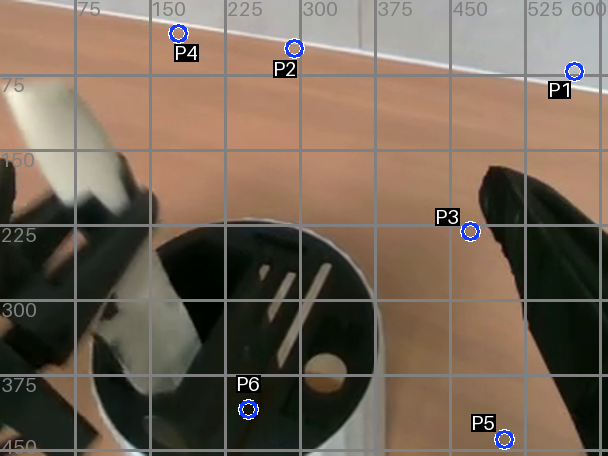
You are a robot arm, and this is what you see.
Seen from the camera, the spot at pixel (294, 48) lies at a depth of 31.0 inches.
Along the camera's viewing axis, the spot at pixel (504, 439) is 17.9 inches out.
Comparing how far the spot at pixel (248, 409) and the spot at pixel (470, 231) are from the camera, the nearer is the spot at pixel (248, 409).
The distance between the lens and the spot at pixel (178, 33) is 33.1 inches.
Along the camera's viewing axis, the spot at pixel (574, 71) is 25.7 inches out.
